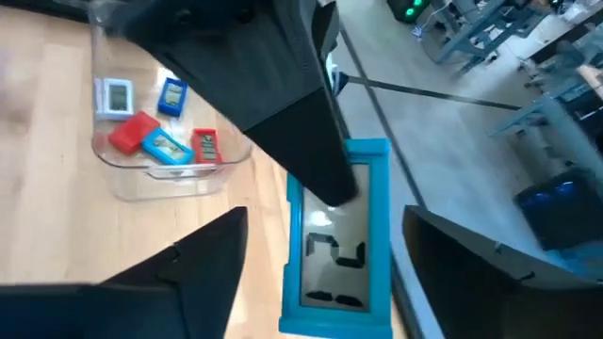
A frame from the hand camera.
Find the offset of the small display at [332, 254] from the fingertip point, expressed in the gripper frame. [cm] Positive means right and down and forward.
+0.0, +0.7, -1.1

